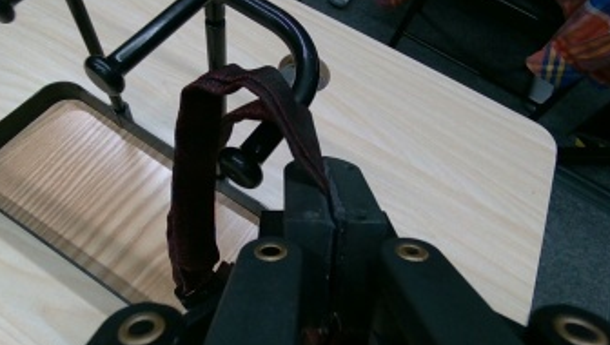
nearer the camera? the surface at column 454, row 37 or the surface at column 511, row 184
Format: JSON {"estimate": "surface at column 511, row 184"}
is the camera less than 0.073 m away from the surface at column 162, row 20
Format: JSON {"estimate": false}
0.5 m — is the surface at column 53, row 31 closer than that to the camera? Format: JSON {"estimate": true}
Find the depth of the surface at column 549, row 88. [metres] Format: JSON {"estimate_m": 1.27}
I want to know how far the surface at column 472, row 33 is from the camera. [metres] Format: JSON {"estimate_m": 1.42}
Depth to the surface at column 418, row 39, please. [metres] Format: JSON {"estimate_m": 1.34}
